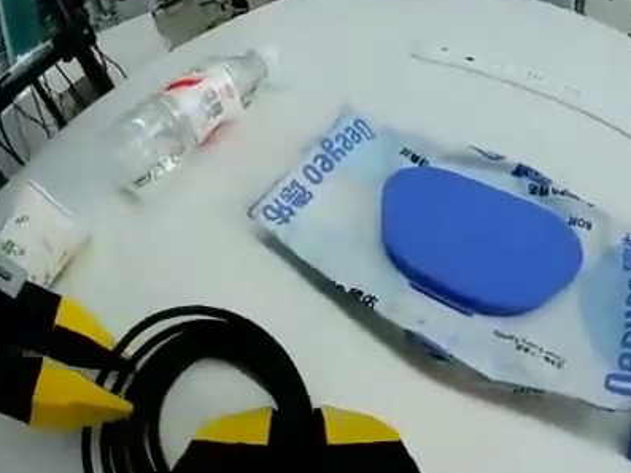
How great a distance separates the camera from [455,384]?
11.6cm

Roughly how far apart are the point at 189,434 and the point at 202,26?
4.798m

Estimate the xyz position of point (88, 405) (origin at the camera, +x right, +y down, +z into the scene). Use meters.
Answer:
(-0.088, 0.066, 0.097)

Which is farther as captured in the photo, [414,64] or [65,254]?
[414,64]

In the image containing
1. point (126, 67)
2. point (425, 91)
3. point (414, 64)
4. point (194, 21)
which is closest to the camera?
point (425, 91)

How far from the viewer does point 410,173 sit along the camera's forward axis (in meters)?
0.177

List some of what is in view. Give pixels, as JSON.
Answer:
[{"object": "cable", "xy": [191, 357]}]

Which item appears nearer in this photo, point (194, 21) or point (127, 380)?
point (127, 380)

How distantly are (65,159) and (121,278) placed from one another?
0.911 feet

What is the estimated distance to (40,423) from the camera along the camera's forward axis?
0.079 m

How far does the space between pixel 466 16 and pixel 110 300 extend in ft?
1.878

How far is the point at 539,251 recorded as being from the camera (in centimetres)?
12.9

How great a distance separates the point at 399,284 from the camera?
5.48 inches

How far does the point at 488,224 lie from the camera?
0.145 metres

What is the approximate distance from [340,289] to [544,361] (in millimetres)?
96

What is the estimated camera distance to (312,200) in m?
0.177

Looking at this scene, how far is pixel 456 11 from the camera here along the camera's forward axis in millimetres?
419

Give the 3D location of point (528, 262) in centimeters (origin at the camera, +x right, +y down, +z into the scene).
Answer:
(9.5, 1.0, 12.7)
